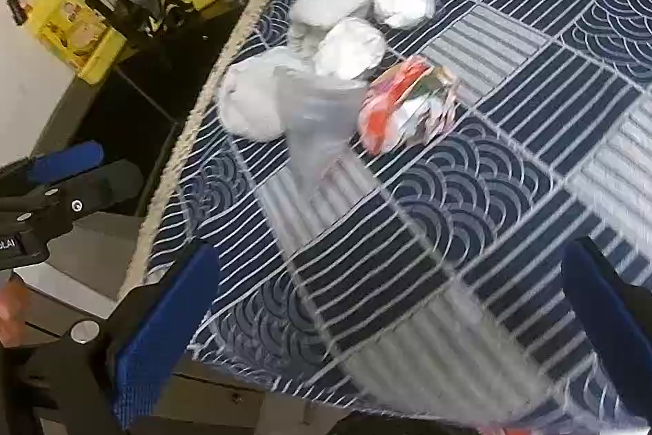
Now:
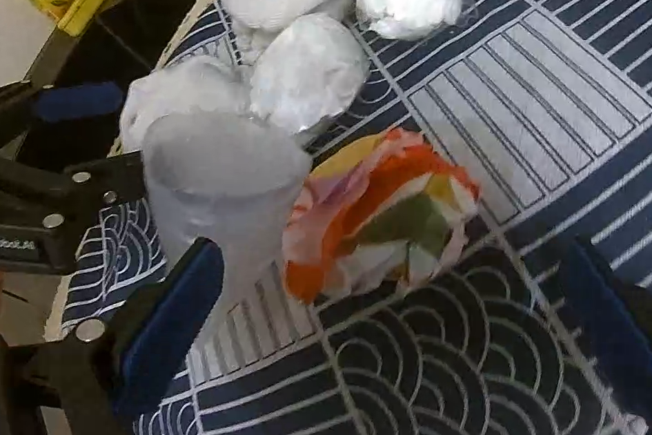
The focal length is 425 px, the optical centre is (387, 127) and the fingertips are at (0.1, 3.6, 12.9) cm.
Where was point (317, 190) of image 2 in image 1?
[377, 87]
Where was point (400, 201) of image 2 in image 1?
[422, 78]
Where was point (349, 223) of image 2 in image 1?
[397, 93]
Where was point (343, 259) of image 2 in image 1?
[396, 112]
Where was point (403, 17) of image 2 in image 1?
[404, 13]
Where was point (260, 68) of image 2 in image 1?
[323, 48]
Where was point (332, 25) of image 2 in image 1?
[363, 21]
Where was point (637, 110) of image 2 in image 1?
[539, 41]
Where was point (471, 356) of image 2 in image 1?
[471, 169]
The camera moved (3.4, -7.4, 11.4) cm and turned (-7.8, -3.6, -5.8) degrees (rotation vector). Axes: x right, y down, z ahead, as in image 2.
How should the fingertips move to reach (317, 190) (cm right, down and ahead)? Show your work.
Same point in image 1: (377, 87)
Lens distortion: small
Without the rotation = (377, 87) rotated by (7.8, 3.6, 5.8) degrees = (411, 28)
Disparity in y = 28 - 190 = -162 px
Pixels from centre = 28 - 127 = -99 px
Depth = (focal length × move down - pixels from centre × move ahead) / disparity = (425 × (-7.4) - (-99) × 11.4) / (-162) = (-3145 - (-1128.6)) / (-162) = -2016.4 / (-162) = 12.4 cm
Right of the camera = (x - centre x) × depth / focal length = (317 - 387) × 12.4 / 425 = -2.0 cm
Down from the camera = (y - centre y) × depth / focal length = (190 - 127) × 12.4 / 425 = 1.8 cm
Offset = (right, down, depth) - fingertips = (-2.0, 1.8, 12.4) - (0.1, 3.6, 12.9) = (-2.1, -1.8, -0.5) cm
Would the fingertips close on that exact spot? no
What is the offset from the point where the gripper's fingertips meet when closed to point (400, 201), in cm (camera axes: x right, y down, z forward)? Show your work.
Same point in image 1: (422, 78)
Lens distortion: small
Without the rotation = (422, 78) rotated by (7.8, 3.6, 5.8) degrees = (458, 23)
Disparity in y = 23 - 201 = -178 px
Pixels from centre = 23 - 127 = -104 px
Depth = (focal length × move down - pixels from centre × move ahead) / disparity = (425 × (-7.4) - (-104) × 11.4) / (-178) = (-3145 - (-1185.6)) / (-178) = -1959.4 / (-178) = 11.0 cm
Right of the camera = (x - centre x) × depth / focal length = (400 - 387) × 11.0 / 425 = 0.3 cm
Down from the camera = (y - centre y) × depth / focal length = (201 - 127) × 11.0 / 425 = 1.9 cm
Offset = (right, down, depth) - fingertips = (0.3, 1.9, 11.0) - (0.1, 3.6, 12.9) = (0.2, -1.7, -1.9) cm
Would the fingertips close on that exact spot? no
